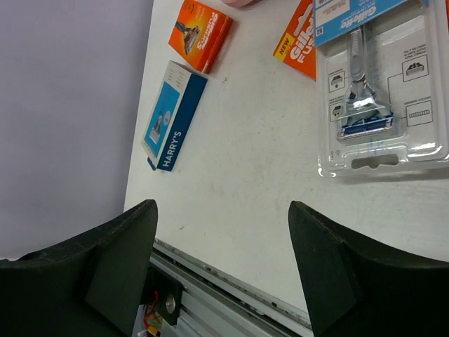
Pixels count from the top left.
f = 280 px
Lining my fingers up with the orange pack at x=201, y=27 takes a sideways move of 3.4 cm left.
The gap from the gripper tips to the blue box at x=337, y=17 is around 19.7 cm.
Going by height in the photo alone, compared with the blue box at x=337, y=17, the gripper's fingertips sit lower.
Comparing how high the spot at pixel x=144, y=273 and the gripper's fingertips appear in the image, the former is lower.
